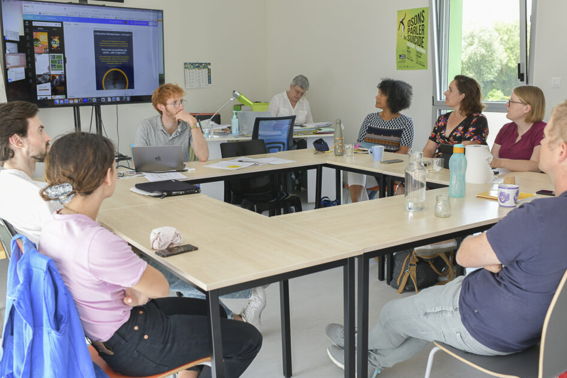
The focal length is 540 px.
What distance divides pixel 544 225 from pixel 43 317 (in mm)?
1312

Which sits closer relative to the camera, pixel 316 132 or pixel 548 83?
pixel 548 83

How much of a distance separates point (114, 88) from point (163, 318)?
15.3 ft

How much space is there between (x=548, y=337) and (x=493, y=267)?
243 mm

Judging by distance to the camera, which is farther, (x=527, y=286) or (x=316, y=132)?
(x=316, y=132)

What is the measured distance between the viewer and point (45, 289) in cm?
136

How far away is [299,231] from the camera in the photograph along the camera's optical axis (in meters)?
2.04

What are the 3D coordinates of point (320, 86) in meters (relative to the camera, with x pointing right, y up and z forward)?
(0.47, 1.30, 6.76)

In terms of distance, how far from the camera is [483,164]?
285cm

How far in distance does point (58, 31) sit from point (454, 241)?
4339mm

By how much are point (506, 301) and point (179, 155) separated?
2296 mm

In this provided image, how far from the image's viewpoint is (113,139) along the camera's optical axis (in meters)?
6.39

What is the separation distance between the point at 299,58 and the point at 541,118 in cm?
404

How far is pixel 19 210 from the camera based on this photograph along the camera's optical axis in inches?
81.3

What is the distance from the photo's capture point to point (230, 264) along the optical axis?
1684 mm

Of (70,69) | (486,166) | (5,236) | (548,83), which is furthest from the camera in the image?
(70,69)

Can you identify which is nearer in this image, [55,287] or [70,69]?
[55,287]

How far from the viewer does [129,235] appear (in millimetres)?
2055

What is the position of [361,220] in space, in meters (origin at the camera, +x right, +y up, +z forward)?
(0.32, -0.13, 2.19)

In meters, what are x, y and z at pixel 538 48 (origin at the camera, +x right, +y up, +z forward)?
(2.14, 1.18, 4.48)

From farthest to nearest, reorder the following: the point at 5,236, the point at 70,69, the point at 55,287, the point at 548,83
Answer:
the point at 70,69 → the point at 548,83 → the point at 5,236 → the point at 55,287

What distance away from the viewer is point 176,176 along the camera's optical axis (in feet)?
10.6

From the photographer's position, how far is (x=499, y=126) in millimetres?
4967
